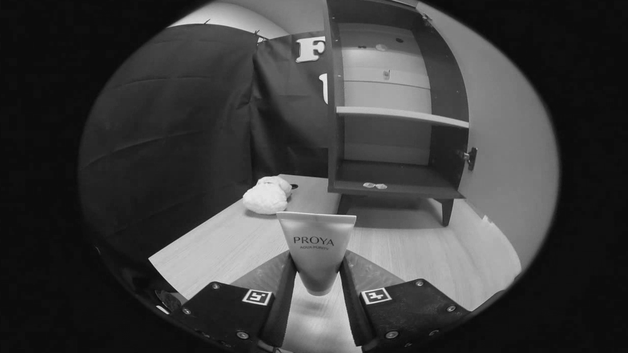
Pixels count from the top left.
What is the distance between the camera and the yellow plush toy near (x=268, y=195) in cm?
The camera is separated from the yellow plush toy near (x=268, y=195) by 43.8 centimeters.

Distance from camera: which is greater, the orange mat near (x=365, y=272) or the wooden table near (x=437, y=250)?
Of the orange mat near (x=365, y=272) and the wooden table near (x=437, y=250), the more remote from the camera is the wooden table.

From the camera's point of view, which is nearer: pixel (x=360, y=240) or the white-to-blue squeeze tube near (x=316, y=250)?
Comparing pixel (x=360, y=240) with the white-to-blue squeeze tube near (x=316, y=250), the nearer to the camera is the white-to-blue squeeze tube near (x=316, y=250).

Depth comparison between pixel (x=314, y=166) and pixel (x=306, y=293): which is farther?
From the camera's viewpoint, the farther of pixel (x=314, y=166) and pixel (x=306, y=293) is pixel (x=314, y=166).

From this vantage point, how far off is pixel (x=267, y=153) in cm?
The camera's distance to pixel (x=267, y=153) comes out to 95.0 centimeters.

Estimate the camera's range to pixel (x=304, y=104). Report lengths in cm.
Measured from the camera, pixel (x=304, y=104) is 83.6 centimeters away.

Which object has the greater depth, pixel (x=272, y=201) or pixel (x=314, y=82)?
Out of pixel (x=272, y=201) and pixel (x=314, y=82), the one further from the camera is pixel (x=314, y=82).

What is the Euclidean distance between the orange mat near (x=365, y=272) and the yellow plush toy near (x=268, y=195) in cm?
Going straight from the orange mat near (x=365, y=272) to the yellow plush toy near (x=268, y=195) covers 38.3 centimeters.

